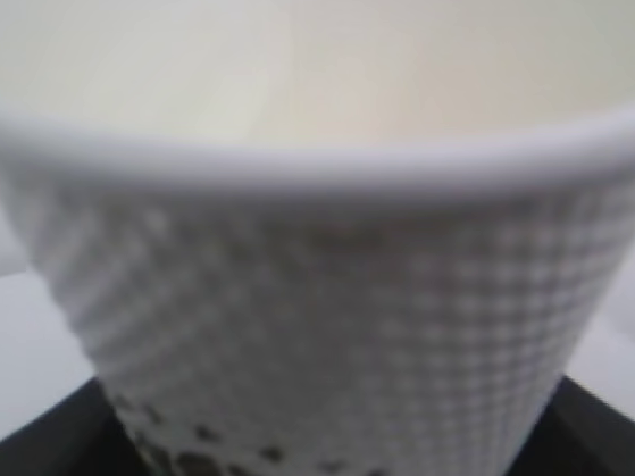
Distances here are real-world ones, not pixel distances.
Tell me the distance between the spot at pixel (16, 308) and the spot at pixel (612, 350). Reply in plain English. Approximately 40.4 cm.
The spot at pixel (35, 457) or the spot at pixel (617, 345): which one is nearer the camera? Reply in plain English. It's the spot at pixel (35, 457).
I need to know: is the spot at pixel (80, 435) nearer the camera than the spot at pixel (619, 301) is? (yes/no) Yes.
Tell me the distance between the camera and the spot at pixel (581, 454). Reply in plain English. I'd estimate 7.5 cm.
